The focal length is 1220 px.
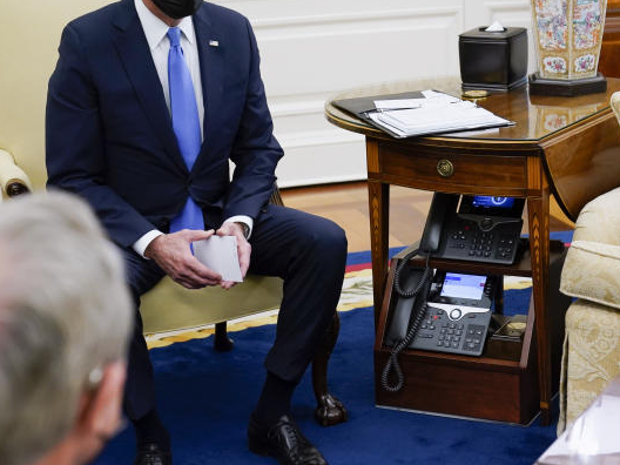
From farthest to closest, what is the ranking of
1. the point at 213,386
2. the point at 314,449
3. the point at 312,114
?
the point at 312,114
the point at 213,386
the point at 314,449

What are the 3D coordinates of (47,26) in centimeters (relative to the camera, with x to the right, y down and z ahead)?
(-65, -51, 304)

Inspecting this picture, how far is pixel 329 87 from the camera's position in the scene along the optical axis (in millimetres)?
4851

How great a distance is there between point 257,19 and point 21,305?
390cm

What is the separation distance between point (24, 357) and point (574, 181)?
2091mm

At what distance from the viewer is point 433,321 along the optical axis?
9.58ft

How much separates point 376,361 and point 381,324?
0.29ft

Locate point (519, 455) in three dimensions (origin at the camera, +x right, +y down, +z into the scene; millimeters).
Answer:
(462, 491, 2680)

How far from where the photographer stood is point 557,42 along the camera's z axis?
3064mm

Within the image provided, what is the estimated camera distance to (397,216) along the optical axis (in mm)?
4504

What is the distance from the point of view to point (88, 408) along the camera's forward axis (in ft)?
3.31

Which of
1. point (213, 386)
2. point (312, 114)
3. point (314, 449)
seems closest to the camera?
point (314, 449)

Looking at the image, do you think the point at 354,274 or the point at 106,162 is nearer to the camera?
the point at 106,162

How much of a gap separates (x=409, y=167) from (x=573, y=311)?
51 centimetres

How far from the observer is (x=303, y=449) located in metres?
2.69

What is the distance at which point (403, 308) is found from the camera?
9.64ft

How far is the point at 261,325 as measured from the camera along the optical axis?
139 inches

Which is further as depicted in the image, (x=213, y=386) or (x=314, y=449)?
(x=213, y=386)

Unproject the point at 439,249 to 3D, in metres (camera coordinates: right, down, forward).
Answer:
(0.31, 0.04, 2.91)

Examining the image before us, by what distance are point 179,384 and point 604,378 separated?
44.9 inches

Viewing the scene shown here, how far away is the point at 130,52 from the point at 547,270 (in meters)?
1.06

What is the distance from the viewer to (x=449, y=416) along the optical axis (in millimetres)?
2897

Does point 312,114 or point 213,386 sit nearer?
point 213,386
